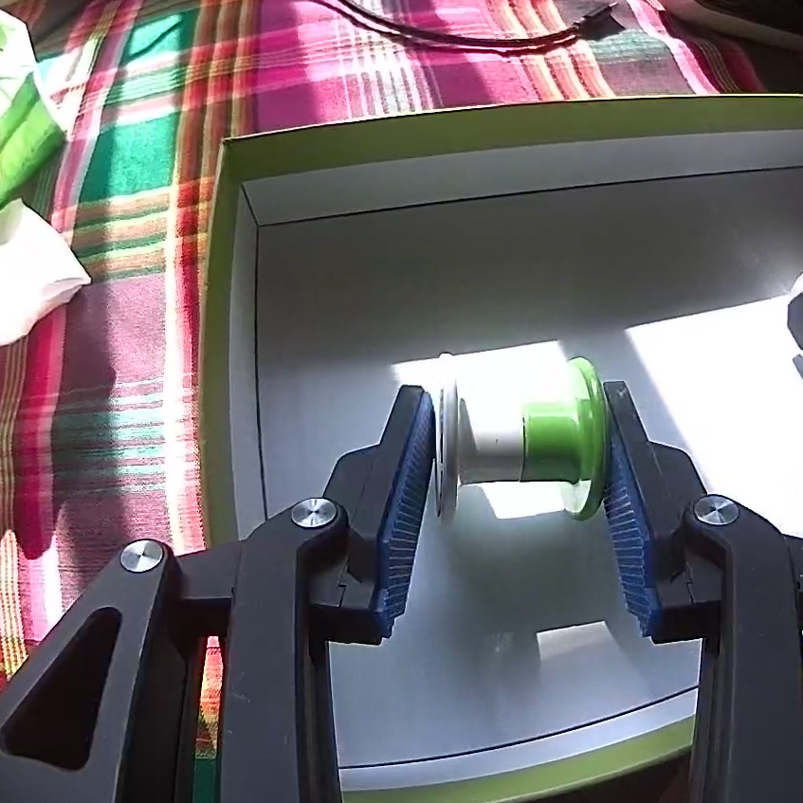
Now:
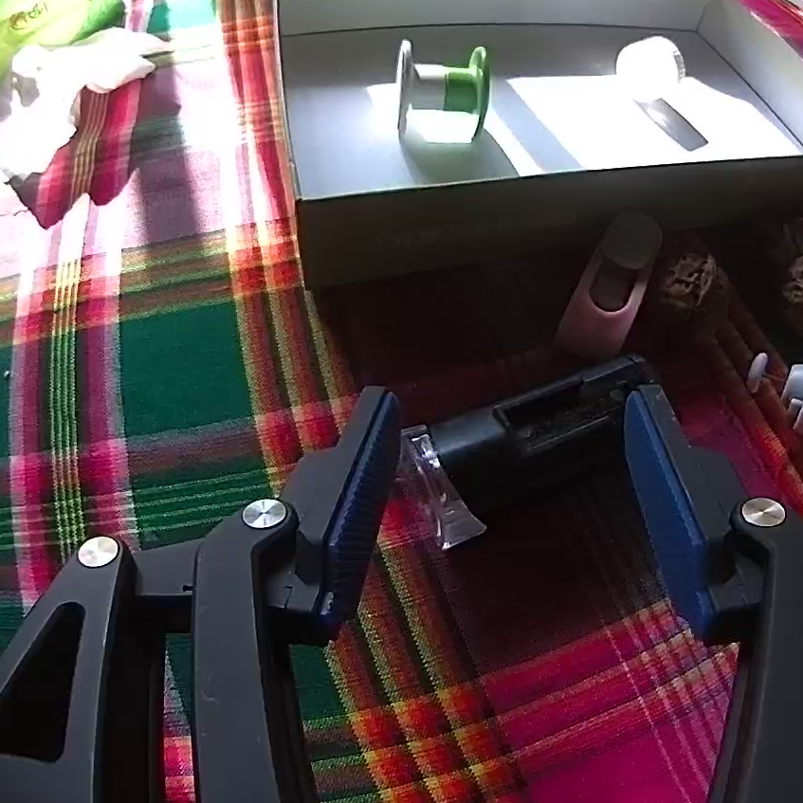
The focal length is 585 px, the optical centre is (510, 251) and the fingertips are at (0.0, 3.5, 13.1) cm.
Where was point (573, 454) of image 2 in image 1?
out of view
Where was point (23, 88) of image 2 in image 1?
out of view
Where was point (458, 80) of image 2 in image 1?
[546, 438]
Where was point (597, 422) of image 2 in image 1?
out of view
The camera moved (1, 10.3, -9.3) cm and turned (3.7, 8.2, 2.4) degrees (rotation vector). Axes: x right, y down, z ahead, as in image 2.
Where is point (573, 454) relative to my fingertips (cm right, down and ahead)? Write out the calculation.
In image 1: out of view, so can't triangulate
Estimated depth ≈ 12.9 cm
Right of the camera ≈ 1.4 cm
Down from the camera ≈ 4.7 cm
Offset = (right, down, depth) − fingertips = (1.4, 4.7, 12.9) − (0.0, 3.5, 13.1) = (1.4, 1.2, -0.2) cm
Is that point where the fingertips would close? maybe
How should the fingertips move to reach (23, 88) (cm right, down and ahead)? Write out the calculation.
In image 1: out of view, so can't triangulate
Estimated depth ≈ 17.0 cm
Right of the camera ≈ -19.9 cm
Down from the camera ≈ -6.7 cm
Offset = (right, down, depth) − fingertips = (-19.9, -6.7, 17.0) − (0.0, 3.5, 13.1) = (-19.9, -10.2, 3.9) cm
Is that point where the fingertips would close? no
